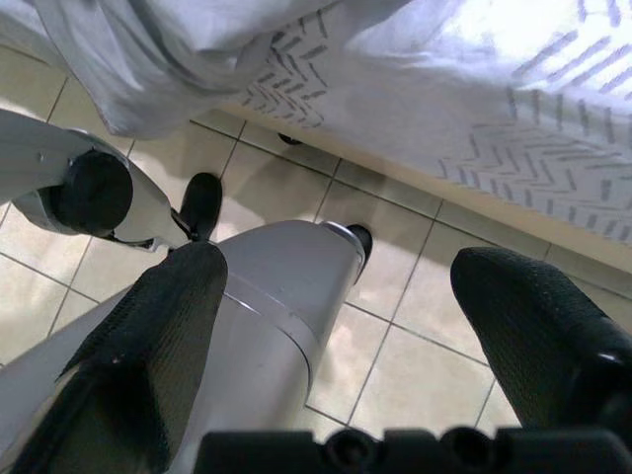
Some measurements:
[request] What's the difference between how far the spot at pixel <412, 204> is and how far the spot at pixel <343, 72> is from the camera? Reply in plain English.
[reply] The spot at pixel <412, 204> is farther by 36.5 centimeters.
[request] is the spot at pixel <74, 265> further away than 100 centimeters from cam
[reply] Nope
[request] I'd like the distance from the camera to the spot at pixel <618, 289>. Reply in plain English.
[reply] 59.9 centimeters, roughly.
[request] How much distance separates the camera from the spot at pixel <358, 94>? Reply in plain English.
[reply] About 33.6 centimeters.
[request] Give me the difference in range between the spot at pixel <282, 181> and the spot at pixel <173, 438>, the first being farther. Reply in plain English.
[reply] The spot at pixel <282, 181> is 64.5 centimeters farther back.
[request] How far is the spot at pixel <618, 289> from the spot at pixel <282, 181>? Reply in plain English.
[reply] Approximately 56.4 centimeters.
